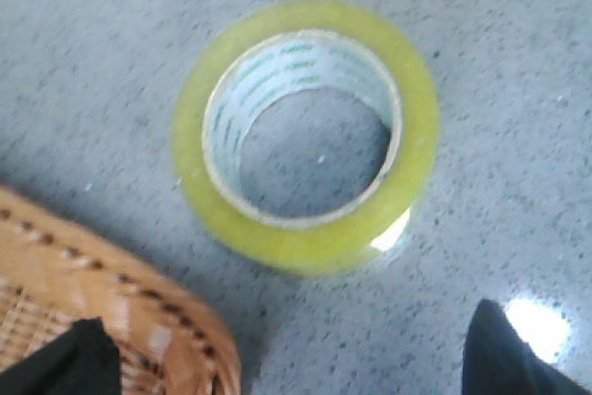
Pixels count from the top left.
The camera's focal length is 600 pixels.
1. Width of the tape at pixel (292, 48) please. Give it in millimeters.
Something like 109 mm.
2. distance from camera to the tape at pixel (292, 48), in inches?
Estimated at 10.1 in.
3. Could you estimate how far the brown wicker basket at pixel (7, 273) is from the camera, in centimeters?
Around 27.9 cm.
